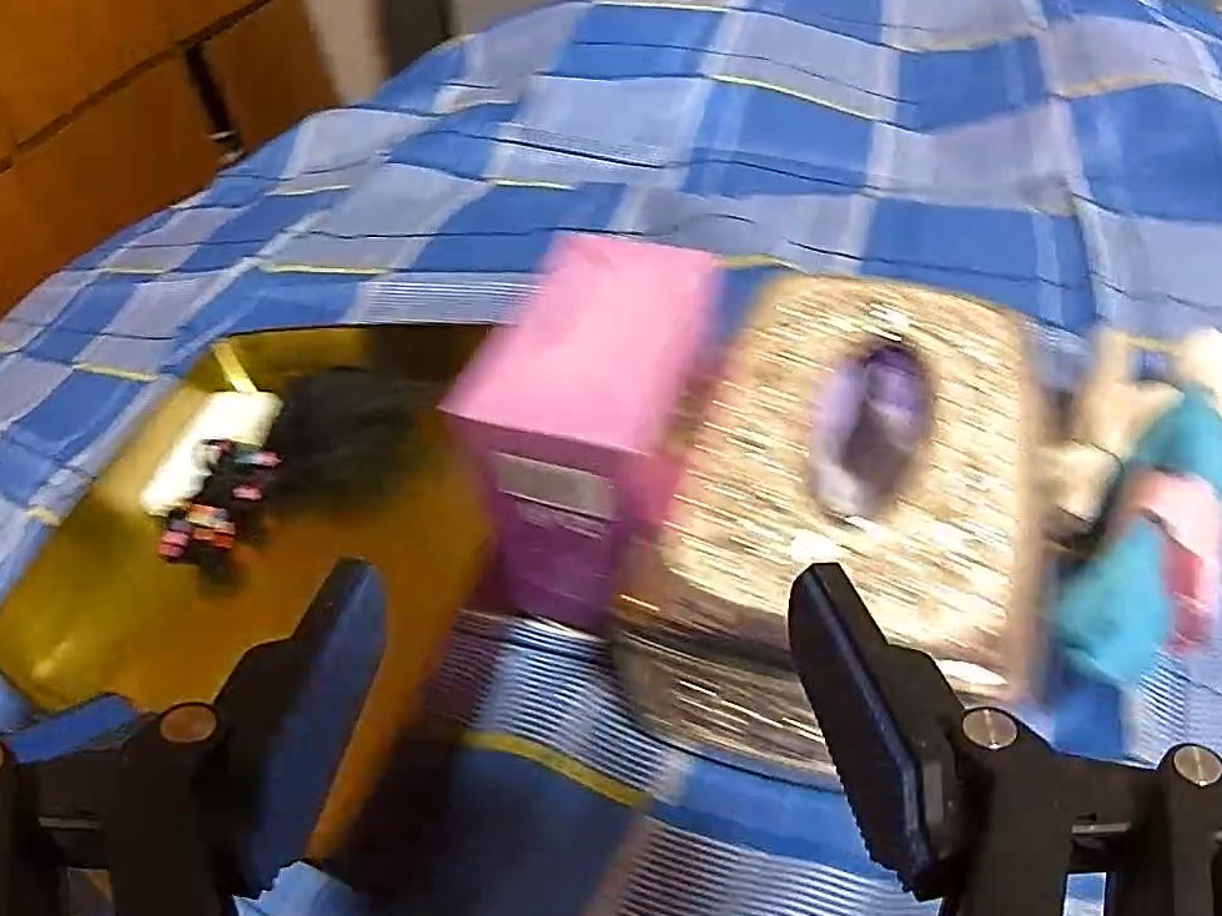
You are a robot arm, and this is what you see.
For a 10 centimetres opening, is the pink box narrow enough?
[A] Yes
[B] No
[A] Yes
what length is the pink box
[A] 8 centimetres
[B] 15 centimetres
[B] 15 centimetres
